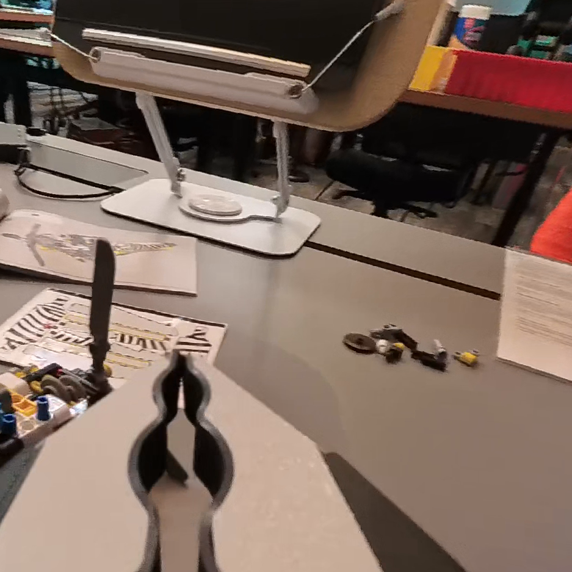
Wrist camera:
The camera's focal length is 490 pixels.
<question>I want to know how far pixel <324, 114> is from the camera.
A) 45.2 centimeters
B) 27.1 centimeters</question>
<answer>A)</answer>
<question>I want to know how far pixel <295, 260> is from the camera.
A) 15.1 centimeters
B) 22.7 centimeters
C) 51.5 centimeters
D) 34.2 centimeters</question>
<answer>C)</answer>
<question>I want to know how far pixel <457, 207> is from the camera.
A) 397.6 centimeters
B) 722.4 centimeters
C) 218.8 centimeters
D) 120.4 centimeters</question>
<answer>A)</answer>
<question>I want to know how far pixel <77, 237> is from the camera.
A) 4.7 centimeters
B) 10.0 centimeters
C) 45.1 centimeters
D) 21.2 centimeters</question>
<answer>C)</answer>
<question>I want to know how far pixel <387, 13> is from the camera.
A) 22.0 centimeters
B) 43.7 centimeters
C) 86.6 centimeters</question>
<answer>B)</answer>
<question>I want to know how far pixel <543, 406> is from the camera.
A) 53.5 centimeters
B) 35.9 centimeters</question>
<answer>B)</answer>
